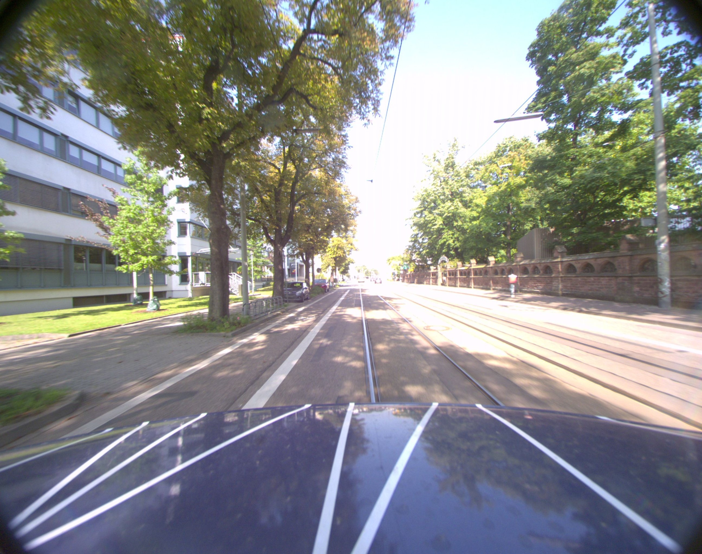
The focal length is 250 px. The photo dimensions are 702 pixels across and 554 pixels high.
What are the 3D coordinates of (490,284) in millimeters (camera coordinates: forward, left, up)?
(20723, -11615, -382)

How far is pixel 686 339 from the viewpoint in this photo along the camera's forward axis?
5838 mm

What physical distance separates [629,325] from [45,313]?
24848mm

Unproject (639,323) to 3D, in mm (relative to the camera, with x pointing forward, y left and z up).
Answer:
(7590, -8852, -1342)

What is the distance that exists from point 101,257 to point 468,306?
75.0 feet

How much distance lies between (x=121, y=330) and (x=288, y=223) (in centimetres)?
896

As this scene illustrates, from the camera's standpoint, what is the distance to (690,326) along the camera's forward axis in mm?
6654

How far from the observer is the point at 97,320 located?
1057cm

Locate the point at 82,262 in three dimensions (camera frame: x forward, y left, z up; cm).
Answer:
(1843, 2018, 128)

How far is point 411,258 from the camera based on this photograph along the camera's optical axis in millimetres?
55165

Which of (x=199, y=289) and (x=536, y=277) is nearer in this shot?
(x=536, y=277)

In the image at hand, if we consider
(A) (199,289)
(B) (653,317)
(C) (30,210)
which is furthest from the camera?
(A) (199,289)

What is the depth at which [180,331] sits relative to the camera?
840cm

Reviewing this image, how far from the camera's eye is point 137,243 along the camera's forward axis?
40.6 ft

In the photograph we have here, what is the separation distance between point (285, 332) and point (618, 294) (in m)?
13.8

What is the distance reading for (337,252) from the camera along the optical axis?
4195cm

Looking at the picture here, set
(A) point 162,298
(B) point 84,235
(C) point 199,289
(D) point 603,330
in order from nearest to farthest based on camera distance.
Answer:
(D) point 603,330
(B) point 84,235
(A) point 162,298
(C) point 199,289

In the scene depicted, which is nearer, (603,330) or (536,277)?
(603,330)

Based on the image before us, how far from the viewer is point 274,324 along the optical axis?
9.62 meters

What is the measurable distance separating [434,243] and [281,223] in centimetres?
3334

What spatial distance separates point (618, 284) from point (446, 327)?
357 inches

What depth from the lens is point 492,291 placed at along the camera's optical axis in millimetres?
20106

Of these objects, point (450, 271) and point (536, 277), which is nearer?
point (536, 277)
